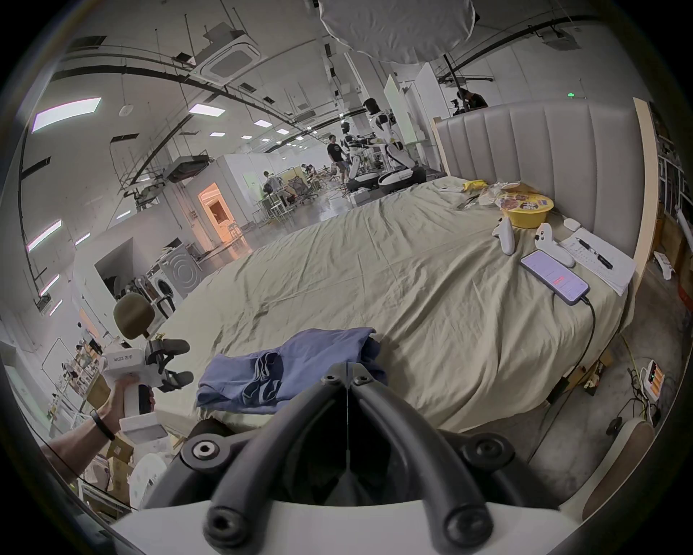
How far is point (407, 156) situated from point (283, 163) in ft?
18.774

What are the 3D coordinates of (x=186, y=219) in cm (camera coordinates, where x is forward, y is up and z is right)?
(591.2, 218.3, -598.2)

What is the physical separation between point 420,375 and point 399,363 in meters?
0.042

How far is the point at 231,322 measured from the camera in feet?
1.944

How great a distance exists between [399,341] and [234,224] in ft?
25.545

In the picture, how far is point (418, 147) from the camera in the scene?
368.0 centimetres

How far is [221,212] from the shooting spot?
661.5 centimetres

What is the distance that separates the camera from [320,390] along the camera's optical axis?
80 mm

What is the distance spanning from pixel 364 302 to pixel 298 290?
242 millimetres

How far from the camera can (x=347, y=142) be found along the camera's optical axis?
341.2cm

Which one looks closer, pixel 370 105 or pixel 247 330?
pixel 247 330

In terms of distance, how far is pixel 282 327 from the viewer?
0.479m

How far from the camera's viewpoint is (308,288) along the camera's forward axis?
58.8cm

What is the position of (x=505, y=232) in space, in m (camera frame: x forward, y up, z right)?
(0.395, 0.110, 0.388)

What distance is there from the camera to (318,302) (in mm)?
512

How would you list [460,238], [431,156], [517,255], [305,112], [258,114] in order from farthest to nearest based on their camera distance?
[305,112], [258,114], [431,156], [460,238], [517,255]

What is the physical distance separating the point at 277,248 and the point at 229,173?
7122mm

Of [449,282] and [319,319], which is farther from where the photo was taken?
[319,319]

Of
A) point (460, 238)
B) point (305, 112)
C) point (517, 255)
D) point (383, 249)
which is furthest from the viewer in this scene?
point (305, 112)

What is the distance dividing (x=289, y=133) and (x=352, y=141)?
15.497 ft

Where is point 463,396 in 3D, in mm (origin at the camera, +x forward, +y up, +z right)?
(209, -155, 152)

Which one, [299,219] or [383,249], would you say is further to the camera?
[299,219]

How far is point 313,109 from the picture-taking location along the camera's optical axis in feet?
19.380
